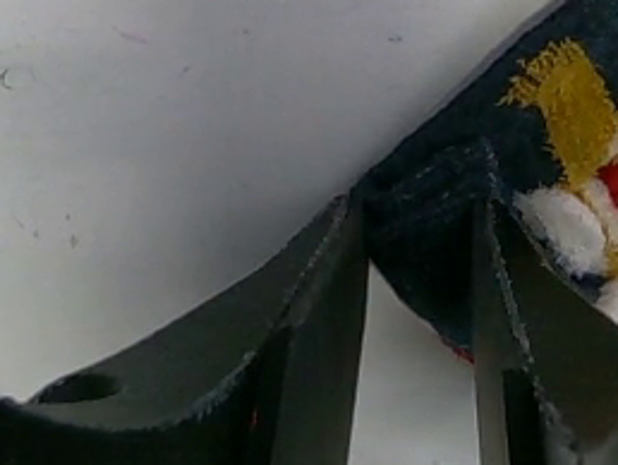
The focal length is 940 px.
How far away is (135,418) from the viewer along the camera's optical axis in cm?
6.6

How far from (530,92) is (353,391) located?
57 millimetres

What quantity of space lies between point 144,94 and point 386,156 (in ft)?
0.131

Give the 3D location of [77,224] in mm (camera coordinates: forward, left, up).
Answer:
(137, 32, 2)

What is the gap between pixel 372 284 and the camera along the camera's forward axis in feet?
0.536

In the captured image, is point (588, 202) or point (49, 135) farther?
point (588, 202)

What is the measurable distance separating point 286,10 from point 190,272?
4.4 cm

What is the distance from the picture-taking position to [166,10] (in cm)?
12.2

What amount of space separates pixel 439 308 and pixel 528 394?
0.282 feet

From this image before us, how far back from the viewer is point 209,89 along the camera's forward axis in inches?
5.15

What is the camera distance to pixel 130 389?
79 millimetres

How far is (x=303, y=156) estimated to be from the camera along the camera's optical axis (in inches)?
5.63

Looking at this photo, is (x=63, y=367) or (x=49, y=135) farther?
(x=63, y=367)

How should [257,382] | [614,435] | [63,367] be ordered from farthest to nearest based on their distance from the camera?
[63,367], [257,382], [614,435]

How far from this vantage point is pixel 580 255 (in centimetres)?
15.8

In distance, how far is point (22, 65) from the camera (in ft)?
0.396

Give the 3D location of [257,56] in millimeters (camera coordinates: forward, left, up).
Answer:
(130, 7, 24)

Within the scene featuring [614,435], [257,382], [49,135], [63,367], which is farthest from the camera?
[63,367]

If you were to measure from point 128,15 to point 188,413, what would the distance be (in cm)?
6.8

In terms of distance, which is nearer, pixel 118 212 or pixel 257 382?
pixel 257 382

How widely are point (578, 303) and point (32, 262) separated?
7.8cm

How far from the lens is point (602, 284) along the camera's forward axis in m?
0.166

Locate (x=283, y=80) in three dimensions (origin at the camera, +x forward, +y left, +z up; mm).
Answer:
(134, 4, 22)
